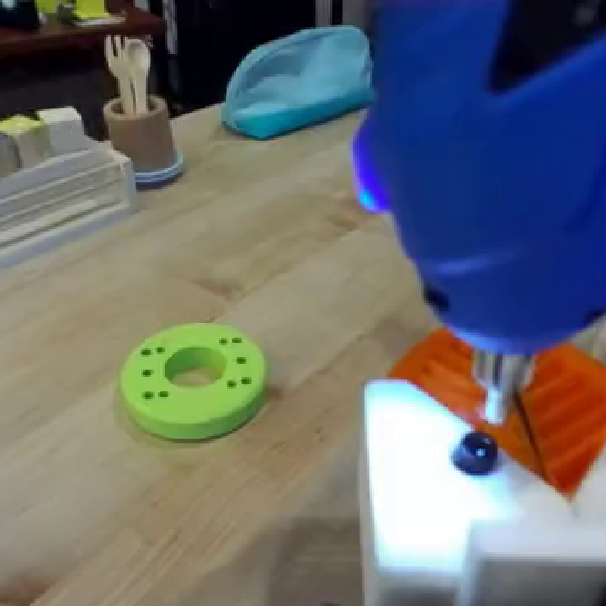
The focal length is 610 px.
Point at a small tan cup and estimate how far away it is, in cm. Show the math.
Pixel: (140, 133)
Edge pixels: (112, 139), (170, 128)
Size in the image = √((170 - 112)² + (139 - 128)²) = 59 px
Real size ≈ 5.4 cm
Distance = focal length × real size / size in the image = 610 × 5.4 / 59 = 55.8 cm
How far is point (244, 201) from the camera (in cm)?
58.9
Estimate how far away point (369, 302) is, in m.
0.475
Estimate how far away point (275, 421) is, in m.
0.374
